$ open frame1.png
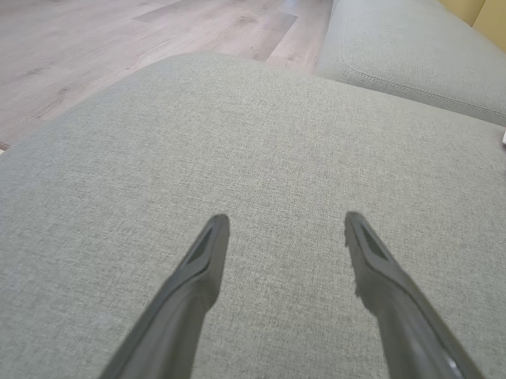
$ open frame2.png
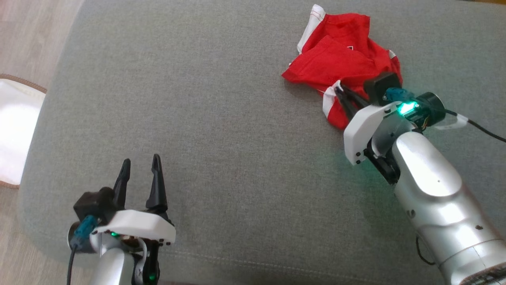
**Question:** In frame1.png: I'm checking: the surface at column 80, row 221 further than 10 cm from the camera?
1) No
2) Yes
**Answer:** 2

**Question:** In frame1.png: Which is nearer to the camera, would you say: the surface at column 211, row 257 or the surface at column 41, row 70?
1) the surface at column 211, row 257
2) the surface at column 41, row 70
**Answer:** 1

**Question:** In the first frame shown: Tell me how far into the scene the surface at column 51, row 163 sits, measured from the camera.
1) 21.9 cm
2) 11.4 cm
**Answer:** 1

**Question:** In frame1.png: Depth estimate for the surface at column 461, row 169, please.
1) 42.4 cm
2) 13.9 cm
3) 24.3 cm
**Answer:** 3

